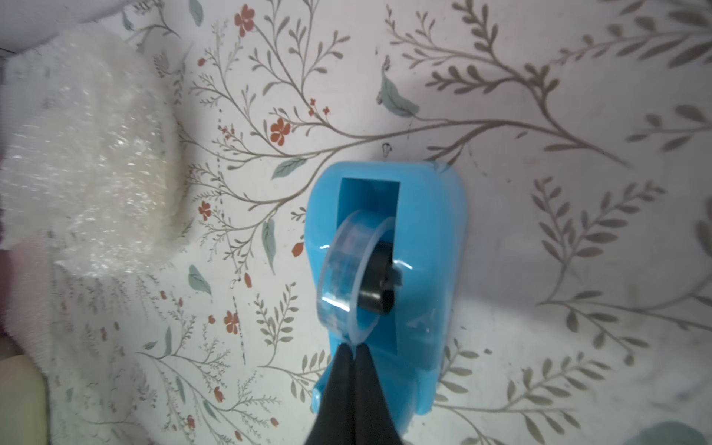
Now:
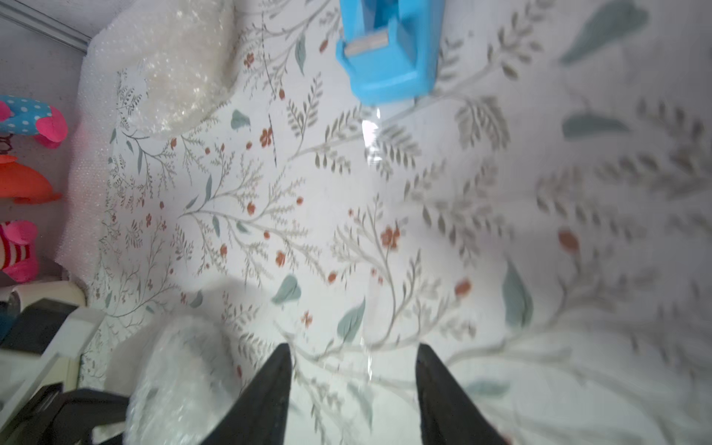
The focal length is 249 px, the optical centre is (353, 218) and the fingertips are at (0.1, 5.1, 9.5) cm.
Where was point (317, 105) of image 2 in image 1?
[292, 321]
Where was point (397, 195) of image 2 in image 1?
out of view
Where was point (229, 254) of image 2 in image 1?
[198, 431]
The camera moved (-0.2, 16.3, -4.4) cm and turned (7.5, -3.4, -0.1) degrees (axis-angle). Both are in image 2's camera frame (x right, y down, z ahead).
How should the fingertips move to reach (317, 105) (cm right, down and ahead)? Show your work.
In image 1: (292, 321)
Lens distortion: small
Without the rotation = (292, 321) rotated by (-7.5, 3.4, 0.1) degrees = (304, 360)
Disparity in y = 360 - 105 = 255 px
Pixels from centre = 360 - 218 = 142 px
Depth = (focal length · move down - pixels from centre · move ahead) / disparity = (249 · 16.3 - 142 · (-4.4)) / 255 = (4058.7 - (-624.8)) / 255 = 4683.5 / 255 = 18.4 cm
Right of the camera ≈ -2.6 cm
Down from the camera ≈ -7.8 cm
Offset = (right, down, depth) - fingertips = (-2.6, -7.8, 18.4) - (0.1, 5.1, 9.5) = (-2.7, -12.9, 8.9) cm
Between the fingers? no
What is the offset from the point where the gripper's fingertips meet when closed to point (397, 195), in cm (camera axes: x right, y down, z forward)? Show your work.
In image 1: out of view, so can't triangulate
Depth ≈ 15.6 cm
Right of the camera = (x - centre x) · depth / focal length = (397 - 353) · 15.6 / 249 = 2.8 cm
Down from the camera = (y - centre y) · depth / focal length = (195 - 218) · 15.6 / 249 = -1.4 cm
Offset = (right, down, depth) - fingertips = (2.8, -1.4, 15.6) - (0.1, 5.1, 9.5) = (2.7, -6.5, 6.1) cm
Between the fingers? no
